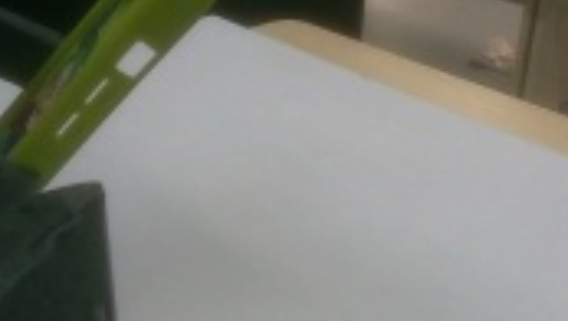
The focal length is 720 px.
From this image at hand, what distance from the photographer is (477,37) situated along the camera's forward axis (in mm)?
2443

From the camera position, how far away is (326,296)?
338 mm

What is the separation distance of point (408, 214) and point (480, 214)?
1.62 inches

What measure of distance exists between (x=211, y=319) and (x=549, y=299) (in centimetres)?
16.0

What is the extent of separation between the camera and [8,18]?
27.1 centimetres

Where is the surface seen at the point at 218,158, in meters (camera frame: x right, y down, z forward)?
(-0.040, -0.001, 0.452)

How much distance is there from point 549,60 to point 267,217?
160.8 cm

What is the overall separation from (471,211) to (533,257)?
4.9 centimetres

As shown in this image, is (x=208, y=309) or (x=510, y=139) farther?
(x=510, y=139)

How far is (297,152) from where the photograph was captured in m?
0.461

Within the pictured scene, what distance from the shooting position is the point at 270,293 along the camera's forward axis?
0.342m

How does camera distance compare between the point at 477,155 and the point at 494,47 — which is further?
the point at 494,47

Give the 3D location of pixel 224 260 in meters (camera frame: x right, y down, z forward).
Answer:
(-0.029, 0.051, 0.364)

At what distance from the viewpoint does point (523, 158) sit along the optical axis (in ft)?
1.478

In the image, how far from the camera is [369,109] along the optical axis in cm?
51.5

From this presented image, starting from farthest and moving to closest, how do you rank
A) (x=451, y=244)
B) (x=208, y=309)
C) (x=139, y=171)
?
(x=139, y=171) > (x=451, y=244) > (x=208, y=309)

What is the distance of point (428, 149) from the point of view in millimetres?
463

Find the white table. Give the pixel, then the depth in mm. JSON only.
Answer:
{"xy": [382, 270], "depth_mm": 355}
